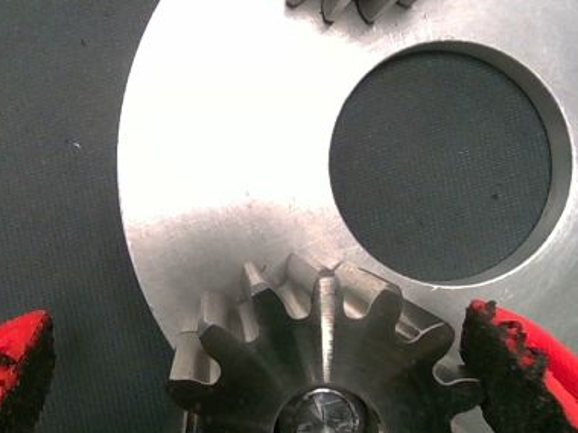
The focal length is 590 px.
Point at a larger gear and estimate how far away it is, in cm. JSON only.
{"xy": [320, 401], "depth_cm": 8.9}
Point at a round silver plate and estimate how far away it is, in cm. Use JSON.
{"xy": [218, 167], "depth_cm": 12.4}
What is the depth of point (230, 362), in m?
0.088
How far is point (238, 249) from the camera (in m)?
0.124
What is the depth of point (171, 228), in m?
0.124
